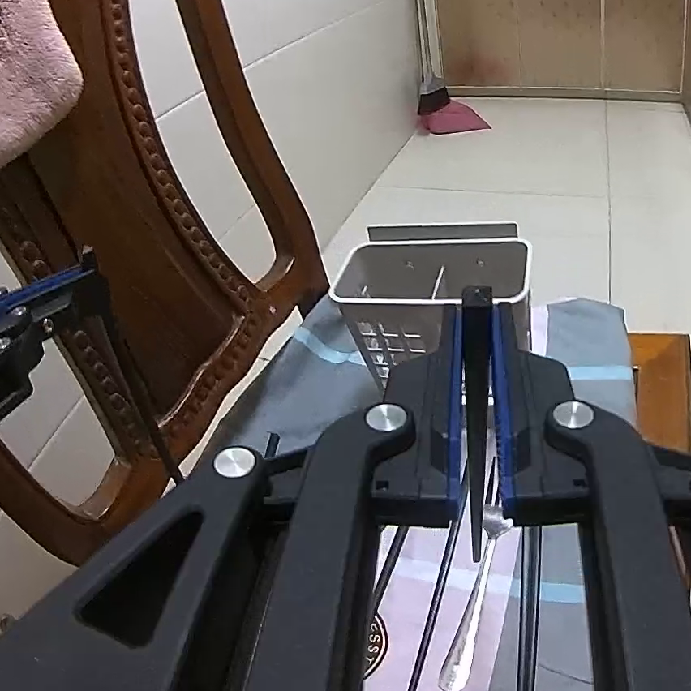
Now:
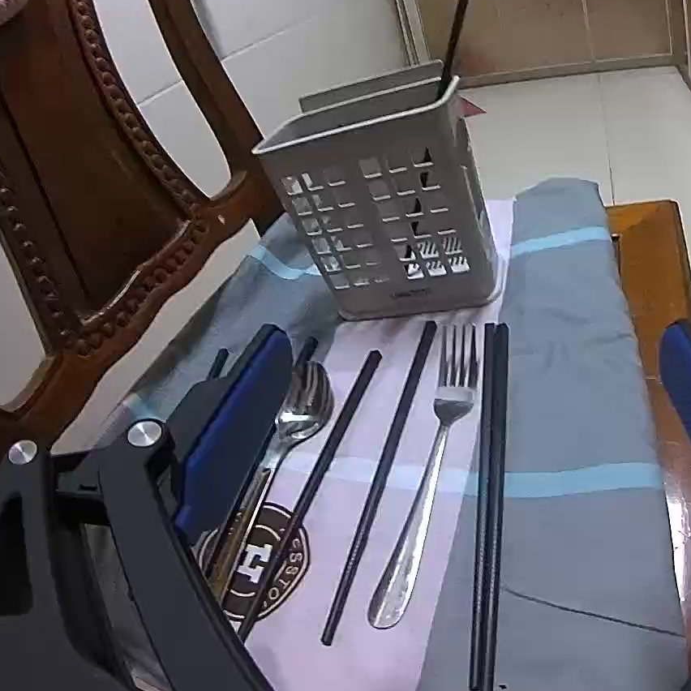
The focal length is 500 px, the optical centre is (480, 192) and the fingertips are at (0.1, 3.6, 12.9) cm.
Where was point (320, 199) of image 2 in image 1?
[392, 342]
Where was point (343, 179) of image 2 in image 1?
[419, 334]
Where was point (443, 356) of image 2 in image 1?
[487, 481]
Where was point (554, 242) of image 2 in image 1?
[584, 375]
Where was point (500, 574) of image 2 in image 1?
[536, 656]
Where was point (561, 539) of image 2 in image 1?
[582, 634]
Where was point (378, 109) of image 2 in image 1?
[457, 269]
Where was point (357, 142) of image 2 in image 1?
[438, 311]
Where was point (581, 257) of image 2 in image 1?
[607, 392]
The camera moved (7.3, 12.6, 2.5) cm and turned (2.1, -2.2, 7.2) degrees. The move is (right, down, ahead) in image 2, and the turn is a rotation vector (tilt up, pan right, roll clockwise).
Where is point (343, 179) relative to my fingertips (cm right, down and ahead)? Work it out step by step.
In image 1: (419, 334)
Lens distortion: small
Without the rotation = (419, 334) rotated by (-2.1, 2.2, -7.2) degrees = (457, 359)
Shift in y = 359 - 179 = 180 px
Pixels from centre = 359 - 192 = 167 px
Depth = (focal length × move down - pixels from centre × move ahead) / shift = (500 × 12.6 - 167 × 2.5) / 180 = (6300 - 417.5) / 180 = 5882.5 / 180 = 32.7 cm
Right of the camera ≈ -9.2 cm
Down from the camera ≈ -0.9 cm
From the fingertips = (right, down, depth) - fingertips = (-9.2, -0.9, 32.7) - (0.1, 3.6, 12.9) = (-9.3, -4.5, 19.8) cm
Between the fingers? no
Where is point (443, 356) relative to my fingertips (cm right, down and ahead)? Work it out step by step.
In image 1: (487, 481)
Lens distortion: too large to triangulate
Depth ≈ 32.2 cm
Right of the camera ≈ -2.5 cm
Down from the camera ≈ 11.0 cm
From the fingertips = (right, down, depth) - fingertips = (-2.5, 11.0, 32.2) - (0.1, 3.6, 12.9) = (-2.6, 7.4, 19.3) cm
Between the fingers? no
